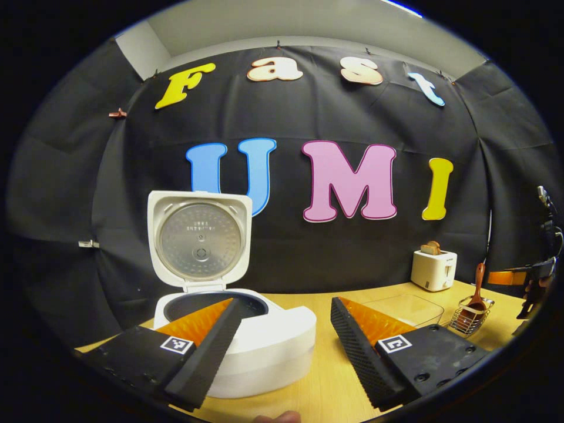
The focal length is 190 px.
Give the 3D distance separating the spot at pixel (211, 104) and the spot at pixel (367, 323). I need it in centimetres. Answer: 85.1 centimetres or so.
Distance of the spot at pixel (164, 223) from camera < 70 centimetres? Answer: yep
Which is nearer to the camera, would you say: the spot at pixel (211, 104) or the spot at pixel (211, 338)? Answer: The spot at pixel (211, 338), it seems.
Length of the straight line joining the spot at pixel (293, 274) and the spot at pixel (164, 223) in centimetres? Answer: roughly 49.7 centimetres
Depth-wise, which is further back, the spot at pixel (367, 323) or the spot at pixel (293, 274)? Answer: I'd go with the spot at pixel (293, 274).
What's the z-distance of the spot at pixel (431, 279) from the camera in centimetres? Answer: That's 50.8 centimetres.
Tell me the distance from the camera to the spot at pixel (349, 288). I need it in centimetres. Answer: Roughly 66.2 centimetres from the viewpoint.
If you measured straight from the spot at pixel (211, 338) to the spot at pixel (349, 288) with a ruler, what would you get in centimetres? Answer: Just about 71.7 centimetres.
